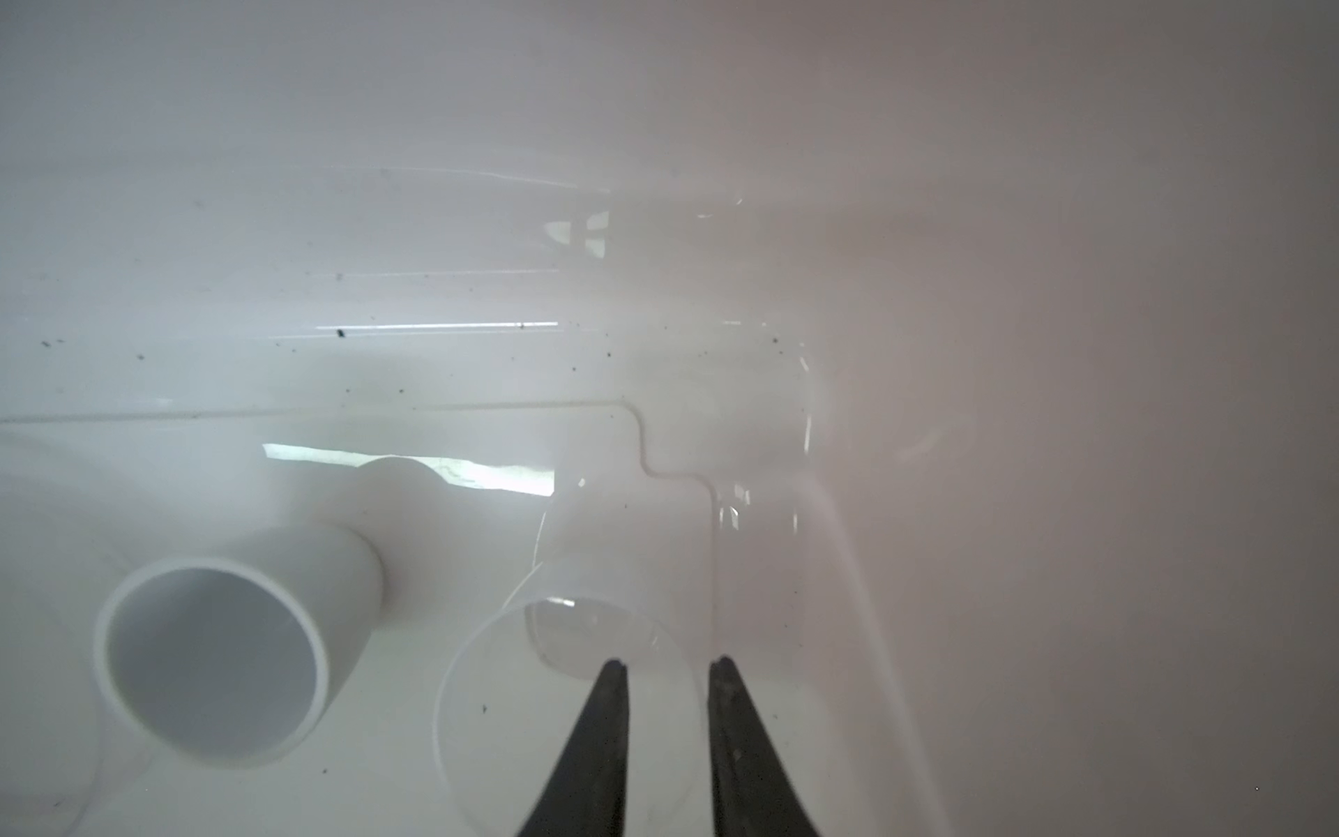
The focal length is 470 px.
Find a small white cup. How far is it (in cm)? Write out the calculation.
Location: (178, 629)
Edges: (218, 549), (277, 758)
Size in the image = sqrt((277 - 218)^2 + (758 - 549)^2) = 217 px
Actual size ≈ 4.4 cm
Distance from the camera = focal length * actual size / size in the image = 470 * 4.4 / 217 = 9.5 cm
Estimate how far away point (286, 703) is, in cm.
10.2
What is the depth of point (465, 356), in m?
0.124
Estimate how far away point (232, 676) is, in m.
0.104
